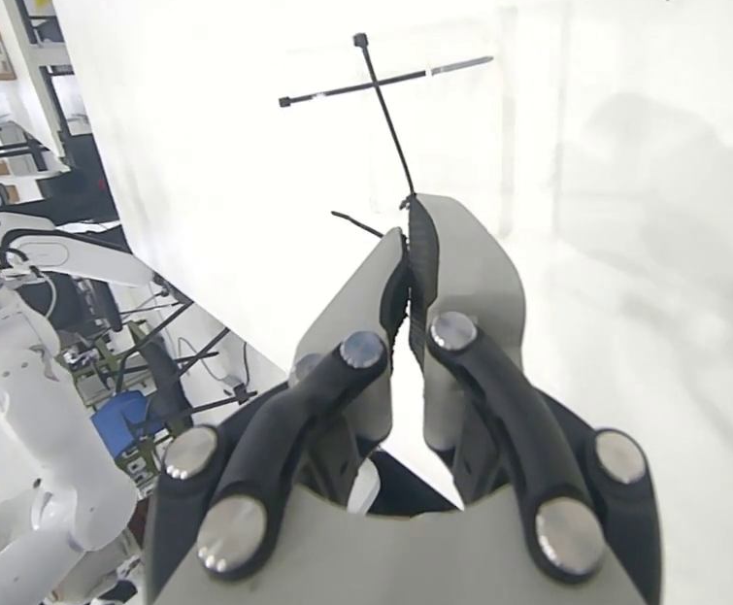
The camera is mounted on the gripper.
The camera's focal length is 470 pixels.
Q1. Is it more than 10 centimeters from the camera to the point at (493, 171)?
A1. yes

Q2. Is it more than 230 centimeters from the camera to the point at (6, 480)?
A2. yes

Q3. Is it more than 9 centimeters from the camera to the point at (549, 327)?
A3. yes

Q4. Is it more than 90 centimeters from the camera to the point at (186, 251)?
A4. no

